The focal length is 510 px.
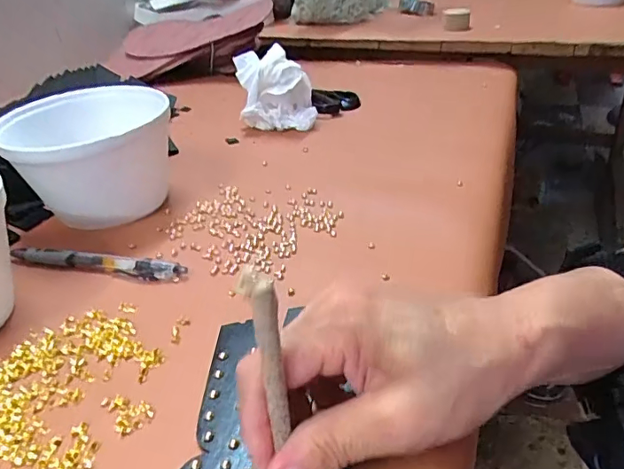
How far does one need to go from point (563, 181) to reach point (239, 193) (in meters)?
1.612

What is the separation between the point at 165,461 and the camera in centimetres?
22.6

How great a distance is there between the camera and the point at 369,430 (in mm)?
175

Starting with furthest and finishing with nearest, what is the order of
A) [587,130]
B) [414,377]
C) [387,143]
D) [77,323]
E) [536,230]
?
[587,130], [536,230], [387,143], [77,323], [414,377]

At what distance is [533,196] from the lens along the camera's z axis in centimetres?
175.3

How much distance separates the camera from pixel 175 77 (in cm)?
80.0

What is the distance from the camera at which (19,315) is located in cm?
32.8

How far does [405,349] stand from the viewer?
0.178 metres

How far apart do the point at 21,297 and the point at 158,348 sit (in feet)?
0.407

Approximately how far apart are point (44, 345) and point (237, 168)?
24.3 cm

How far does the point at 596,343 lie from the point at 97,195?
341 millimetres

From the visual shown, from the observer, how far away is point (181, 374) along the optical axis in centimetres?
27.2

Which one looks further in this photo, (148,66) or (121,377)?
(148,66)

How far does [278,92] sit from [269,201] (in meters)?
0.164

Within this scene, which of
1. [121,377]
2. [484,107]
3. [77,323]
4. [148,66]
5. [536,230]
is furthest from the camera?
[536,230]

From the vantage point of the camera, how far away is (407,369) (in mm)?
177

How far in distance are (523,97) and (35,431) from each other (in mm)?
1985

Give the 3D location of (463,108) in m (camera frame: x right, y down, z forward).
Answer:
(0.175, -0.145, 0.584)

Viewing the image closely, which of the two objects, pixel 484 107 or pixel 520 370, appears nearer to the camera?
pixel 520 370

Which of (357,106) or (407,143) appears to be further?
(357,106)

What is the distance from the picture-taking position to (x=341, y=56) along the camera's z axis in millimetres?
755

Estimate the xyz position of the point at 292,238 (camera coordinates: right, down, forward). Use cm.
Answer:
(-1.4, 0.4, 37.8)

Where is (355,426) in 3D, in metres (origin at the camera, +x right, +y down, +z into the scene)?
(0.016, 0.068, 0.177)
